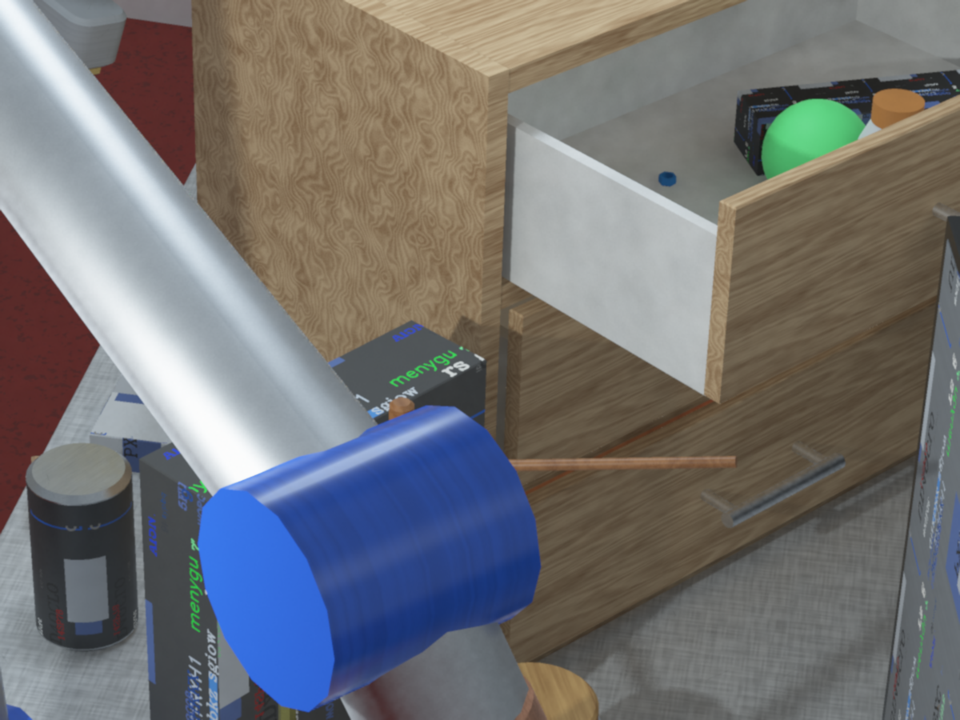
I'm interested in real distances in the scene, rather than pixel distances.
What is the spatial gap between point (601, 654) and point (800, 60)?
41.7 centimetres

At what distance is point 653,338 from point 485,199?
0.13m

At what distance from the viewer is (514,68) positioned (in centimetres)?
160.2

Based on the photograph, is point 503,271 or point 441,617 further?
point 503,271

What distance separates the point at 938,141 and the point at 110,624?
2.021 feet

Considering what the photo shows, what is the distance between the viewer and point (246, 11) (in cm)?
174.7

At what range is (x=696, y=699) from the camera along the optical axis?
6.004ft

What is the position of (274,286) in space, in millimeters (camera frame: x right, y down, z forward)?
(-130, -46, 1829)

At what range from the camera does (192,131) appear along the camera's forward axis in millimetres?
4328

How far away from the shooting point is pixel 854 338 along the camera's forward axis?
1939 mm

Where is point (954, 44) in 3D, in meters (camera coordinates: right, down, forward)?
(0.315, -0.209, 1.923)

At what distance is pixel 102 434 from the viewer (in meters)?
2.01

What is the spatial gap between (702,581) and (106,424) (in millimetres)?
431

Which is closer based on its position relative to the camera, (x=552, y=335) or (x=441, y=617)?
(x=441, y=617)

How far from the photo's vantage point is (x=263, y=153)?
1785mm

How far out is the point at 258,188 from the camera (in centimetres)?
180.4

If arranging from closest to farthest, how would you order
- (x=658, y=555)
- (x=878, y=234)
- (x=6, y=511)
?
(x=878, y=234) → (x=658, y=555) → (x=6, y=511)

